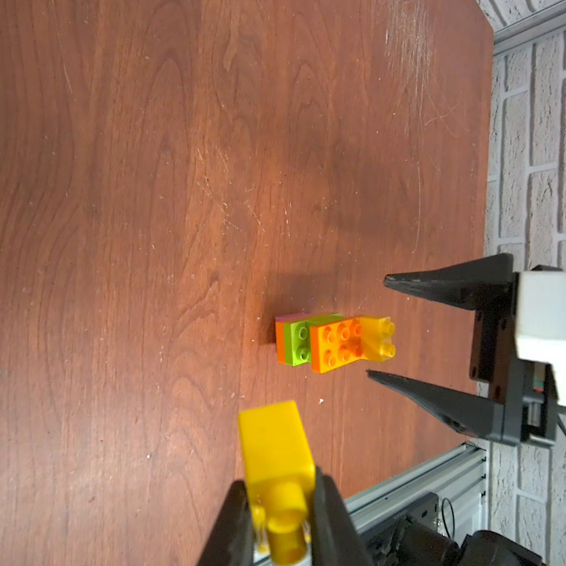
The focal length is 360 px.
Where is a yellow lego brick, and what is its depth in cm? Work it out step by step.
Location: (271, 432)
Opposite edges: (247, 490), (314, 478)
Size in pixels = √((314 - 247)² + (490 - 478)²) = 68 px
Physical size ≈ 1.4 cm
Depth = focal length × physical size / size in pixels = 360 × 1.4 / 68 = 7.4 cm
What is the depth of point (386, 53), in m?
0.427
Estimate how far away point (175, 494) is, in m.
0.256
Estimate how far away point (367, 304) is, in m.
0.404
